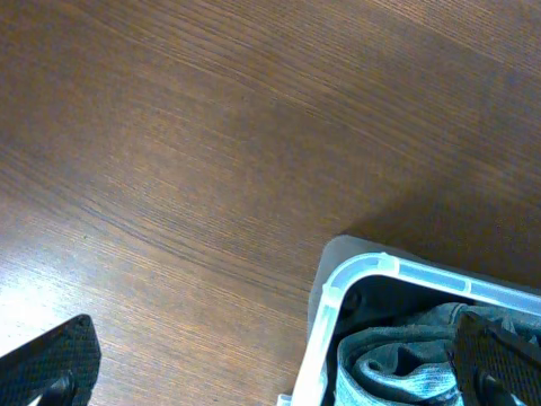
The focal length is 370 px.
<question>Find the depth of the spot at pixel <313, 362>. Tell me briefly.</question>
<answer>Roughly 20.7 cm.</answer>
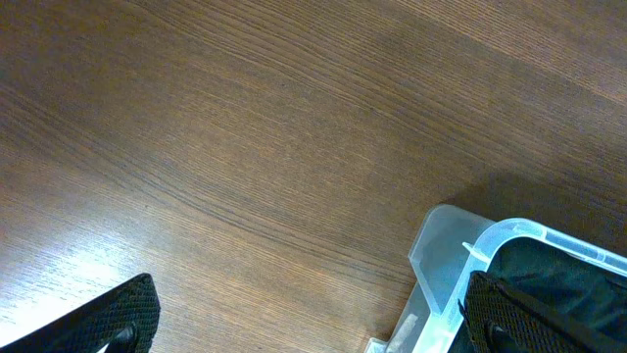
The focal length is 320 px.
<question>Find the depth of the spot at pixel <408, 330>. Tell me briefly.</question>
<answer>Roughly 34.4 cm.</answer>
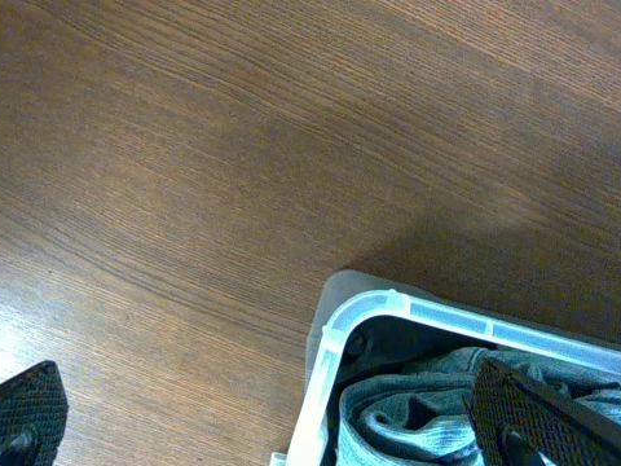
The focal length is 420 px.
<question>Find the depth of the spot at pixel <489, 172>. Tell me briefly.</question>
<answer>Roughly 33.8 cm.</answer>
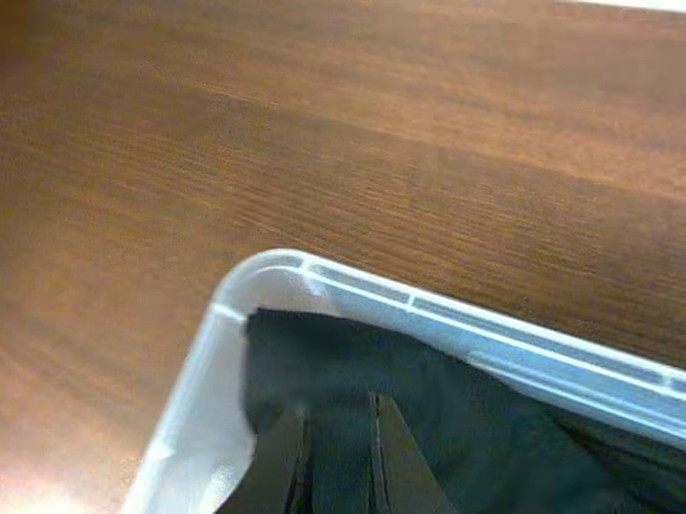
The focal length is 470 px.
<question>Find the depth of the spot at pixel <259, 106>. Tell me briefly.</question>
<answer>Roughly 38.4 cm.</answer>
